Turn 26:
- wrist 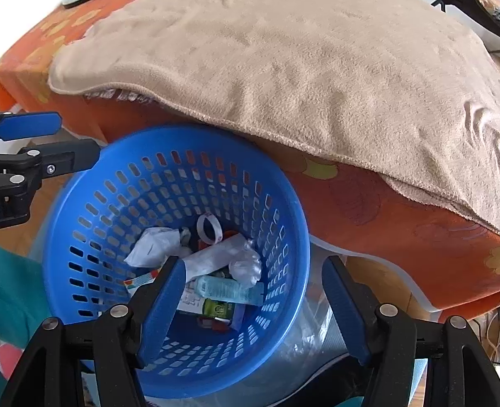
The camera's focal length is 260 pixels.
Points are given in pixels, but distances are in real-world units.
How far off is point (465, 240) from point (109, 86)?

about 35.3cm

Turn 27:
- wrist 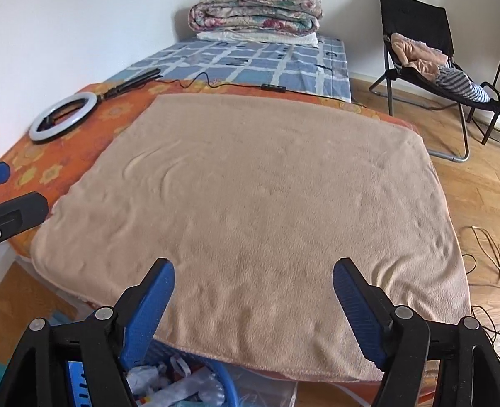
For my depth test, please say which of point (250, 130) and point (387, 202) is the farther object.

point (250, 130)

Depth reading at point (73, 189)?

about 36.9cm

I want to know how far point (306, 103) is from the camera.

about 54.0cm

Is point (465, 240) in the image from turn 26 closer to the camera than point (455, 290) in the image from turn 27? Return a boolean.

true

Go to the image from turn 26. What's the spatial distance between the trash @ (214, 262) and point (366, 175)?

about 25.9cm

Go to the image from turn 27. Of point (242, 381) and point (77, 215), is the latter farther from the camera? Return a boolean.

false

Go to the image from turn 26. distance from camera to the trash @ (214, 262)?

about 36.3cm

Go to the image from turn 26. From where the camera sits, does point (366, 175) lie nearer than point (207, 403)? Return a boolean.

true

